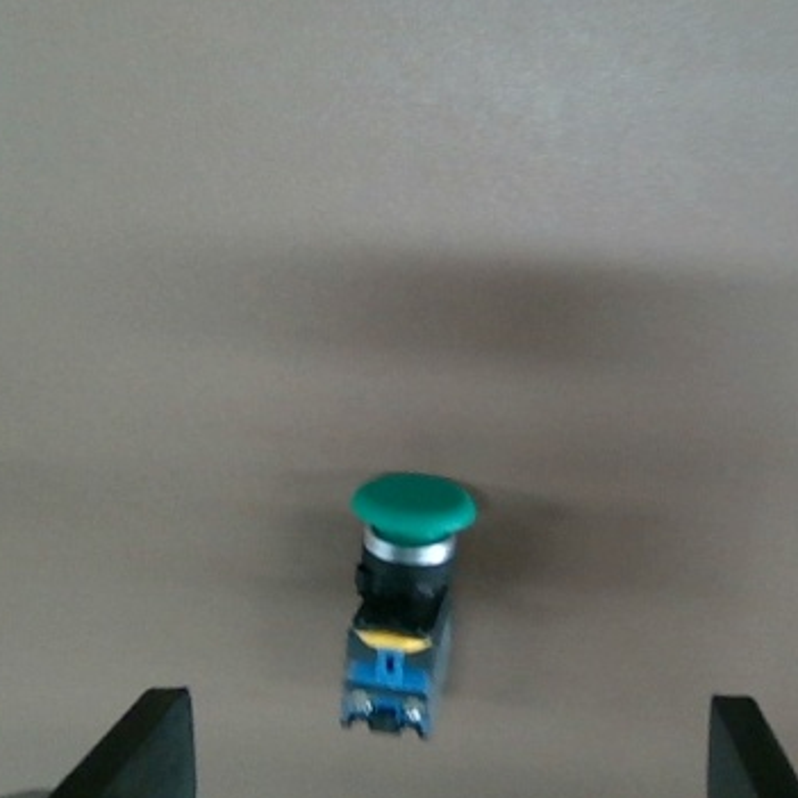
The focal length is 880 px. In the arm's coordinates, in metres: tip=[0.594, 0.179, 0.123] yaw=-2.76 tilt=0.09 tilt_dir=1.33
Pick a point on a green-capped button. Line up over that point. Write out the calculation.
Green-capped button: pixel (412, 508)
Going straight down, the gripper lands at: (502, 502)
Error right in the image ≈ -0.025 m
Error up in the image ≈ 0.007 m
Image right, in the arm's axes = (cos(yaw), sin(yaw)) = (cos(-2.76), sin(-2.76)) = (-0.928, -0.372)
Image up, in the arm's axes = (-sin(yaw), cos(yaw)) = (0.372, -0.928)
Move = error right * image right + error up * image up = -0.025 * (-0.928, -0.372) + 0.007 * (0.372, -0.928) = (0.026, 0.003) m
Goal = tip + move = (0.594, 0.179) + (0.026, 0.003) = (0.620, 0.182) m
Distance to move = sqrt(0.026^2 + 0.003^2) = 0.026 m
Already lined up (within 0.02 m)? 0.026 >= 0.02, so no
